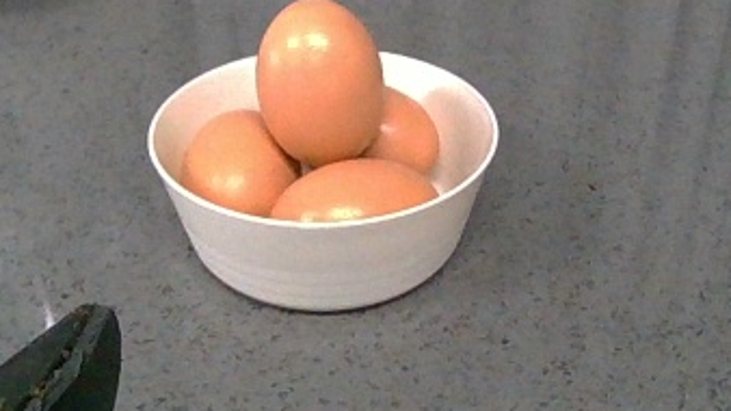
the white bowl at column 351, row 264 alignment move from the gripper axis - Left: 2 centimeters, then down: 9 centimeters.
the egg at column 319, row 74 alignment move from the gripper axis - Left: 3 centimeters, then down: 5 centimeters.
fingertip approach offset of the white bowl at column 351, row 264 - 13 centimeters.
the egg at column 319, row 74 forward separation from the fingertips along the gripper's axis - 18 centimeters.
